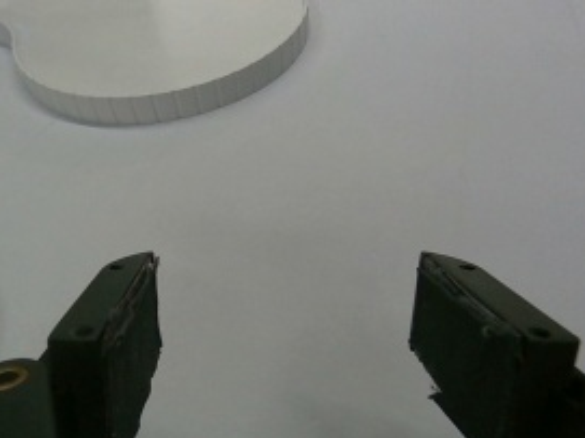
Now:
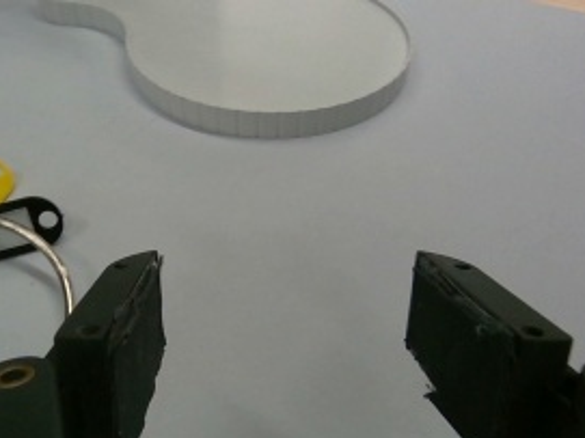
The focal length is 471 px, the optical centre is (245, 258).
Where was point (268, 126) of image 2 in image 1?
[166, 107]
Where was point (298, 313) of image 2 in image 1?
[212, 294]
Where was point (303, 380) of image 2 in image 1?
[221, 363]
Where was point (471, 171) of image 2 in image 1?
[381, 115]
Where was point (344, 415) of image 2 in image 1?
[266, 391]
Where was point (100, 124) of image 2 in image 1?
out of view
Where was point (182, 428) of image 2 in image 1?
out of view
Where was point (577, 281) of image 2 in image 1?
[497, 207]
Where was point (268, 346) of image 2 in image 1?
[183, 334]
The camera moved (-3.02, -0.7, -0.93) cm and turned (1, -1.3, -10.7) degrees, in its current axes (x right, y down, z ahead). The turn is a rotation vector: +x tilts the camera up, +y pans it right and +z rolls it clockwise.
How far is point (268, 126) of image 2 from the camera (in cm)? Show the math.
Same point in image 1: (166, 107)
Lens distortion: small
Without the rotation = (166, 107) rotated by (-1, 1.3, 10.7) degrees = (206, 105)
Shift in x = 206 - 268 = -62 px
Pixels from centre = 206 - 245 = -39 px
Depth = (focal length * move right - pixels from centre * move ahead) / shift = (471 * (-3.02) - (-39) * (-0.93)) / (-62) = (-1422.42 - 36.27) / (-62) = -1458.69 / (-62) = 23.5 cm
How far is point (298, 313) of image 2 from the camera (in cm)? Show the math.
Same point in image 1: (212, 294)
Lens distortion: small
Without the rotation = (212, 294) rotated by (-1, 1.3, 10.7) degrees = (216, 296)
Shift in x = 216 - 298 = -82 px
Pixels from centre = 216 - 245 = -29 px
Depth = (focal length * move right - pixels from centre * move ahead) / shift = (471 * (-3.02) - (-29) * (-0.93)) / (-82) = (-1422.42 - 26.97) / (-82) = -1449.39 / (-82) = 17.7 cm
